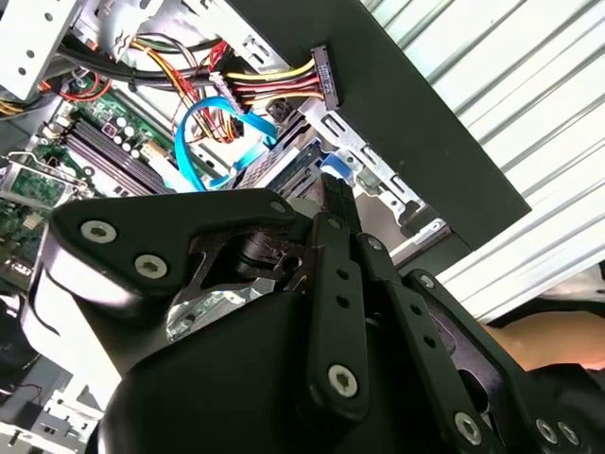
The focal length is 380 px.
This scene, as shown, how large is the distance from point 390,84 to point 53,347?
147 millimetres

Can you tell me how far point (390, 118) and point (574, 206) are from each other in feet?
1.058

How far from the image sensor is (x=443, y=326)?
11.0 cm

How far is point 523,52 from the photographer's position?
30.7 centimetres

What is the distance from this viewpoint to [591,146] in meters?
0.346

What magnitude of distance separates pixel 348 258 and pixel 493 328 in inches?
17.56

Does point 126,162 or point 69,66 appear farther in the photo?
point 126,162

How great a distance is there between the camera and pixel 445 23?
0.975 ft

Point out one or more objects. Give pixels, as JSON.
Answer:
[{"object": "blue data cable", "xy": [181, 149]}]

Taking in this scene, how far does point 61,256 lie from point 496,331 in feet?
1.655

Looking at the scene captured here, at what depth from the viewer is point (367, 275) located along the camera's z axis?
0.371ft

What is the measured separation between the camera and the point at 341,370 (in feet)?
0.219

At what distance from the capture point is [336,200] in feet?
0.497

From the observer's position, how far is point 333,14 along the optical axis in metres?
0.144

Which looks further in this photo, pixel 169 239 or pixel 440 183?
pixel 440 183

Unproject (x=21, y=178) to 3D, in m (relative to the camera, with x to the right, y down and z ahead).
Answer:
(-0.275, -0.046, 0.364)

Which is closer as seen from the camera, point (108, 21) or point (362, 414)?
point (362, 414)

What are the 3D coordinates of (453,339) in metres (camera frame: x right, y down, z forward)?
(0.044, 0.033, 0.108)
